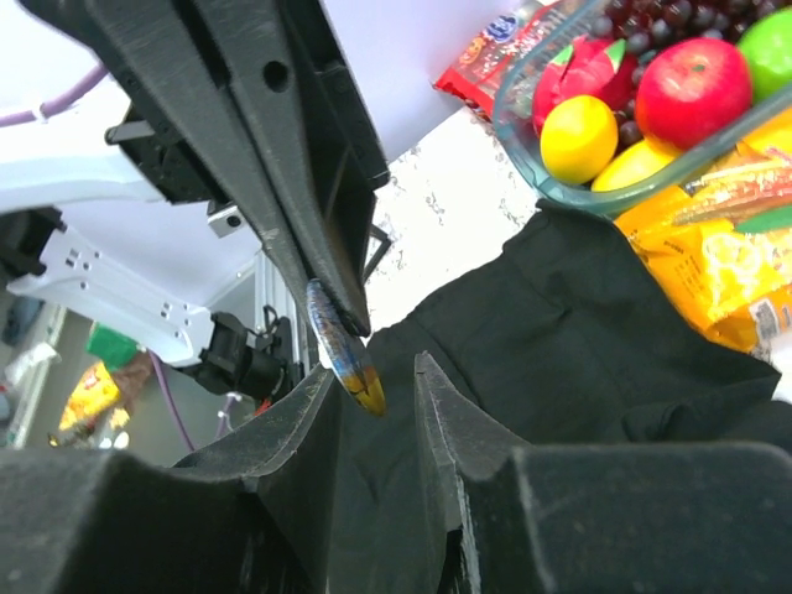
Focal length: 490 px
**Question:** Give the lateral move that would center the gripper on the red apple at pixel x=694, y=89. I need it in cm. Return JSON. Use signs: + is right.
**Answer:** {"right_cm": 21.7}

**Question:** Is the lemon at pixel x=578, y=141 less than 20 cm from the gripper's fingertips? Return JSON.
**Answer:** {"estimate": false}

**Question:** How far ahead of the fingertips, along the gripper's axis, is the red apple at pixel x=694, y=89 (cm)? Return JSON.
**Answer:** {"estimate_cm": 24.9}

